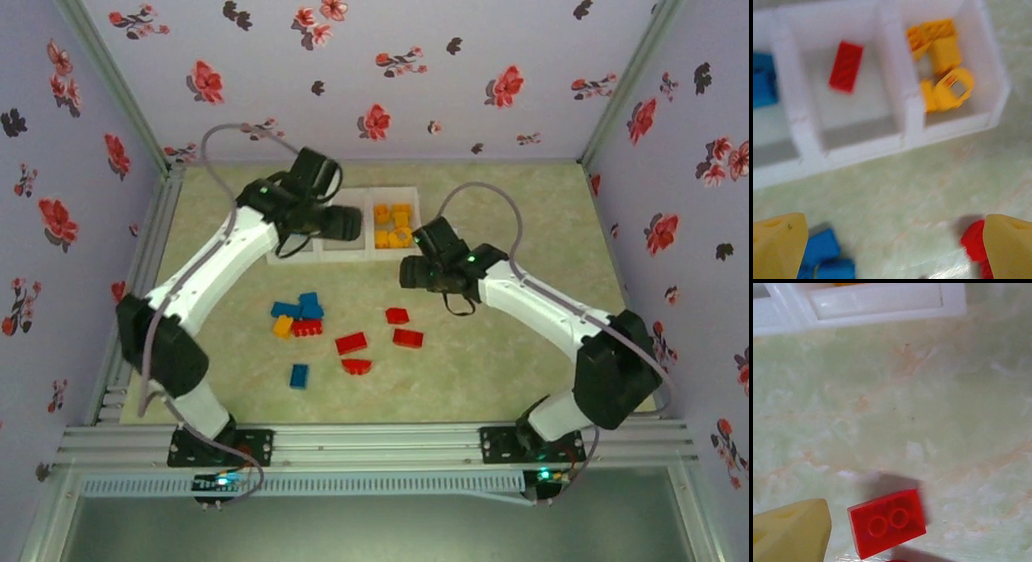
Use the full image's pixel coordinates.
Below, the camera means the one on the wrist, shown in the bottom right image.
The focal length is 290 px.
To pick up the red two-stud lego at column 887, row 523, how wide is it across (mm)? 34 mm
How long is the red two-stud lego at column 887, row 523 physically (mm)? 49 mm
